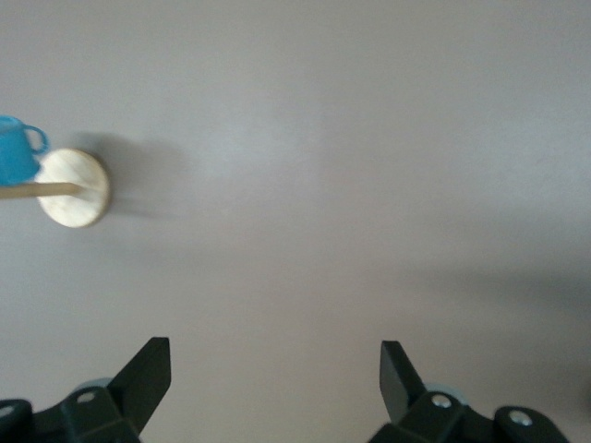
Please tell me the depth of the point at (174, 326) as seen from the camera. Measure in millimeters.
598
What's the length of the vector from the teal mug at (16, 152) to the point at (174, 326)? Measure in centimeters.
33.7
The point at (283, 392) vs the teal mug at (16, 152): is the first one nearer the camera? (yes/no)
no
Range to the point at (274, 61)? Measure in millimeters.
508
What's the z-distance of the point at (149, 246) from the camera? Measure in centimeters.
58.7
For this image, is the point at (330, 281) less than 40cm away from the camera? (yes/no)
no
